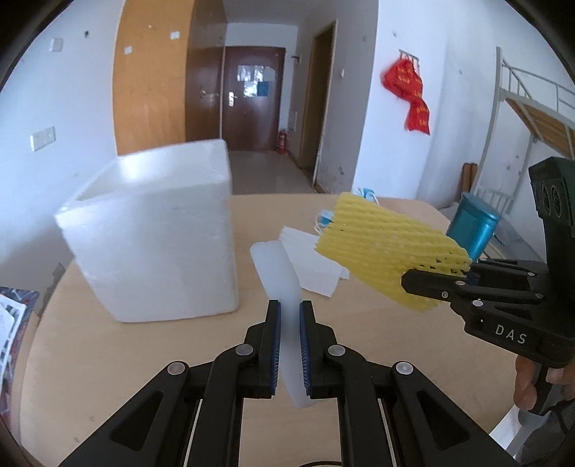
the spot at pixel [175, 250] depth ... 0.173 m
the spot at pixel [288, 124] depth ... 3.403 m
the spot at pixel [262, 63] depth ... 2.705 m
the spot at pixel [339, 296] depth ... 0.284 m
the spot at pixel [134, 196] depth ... 0.132 m
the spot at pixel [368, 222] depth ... 0.147 m
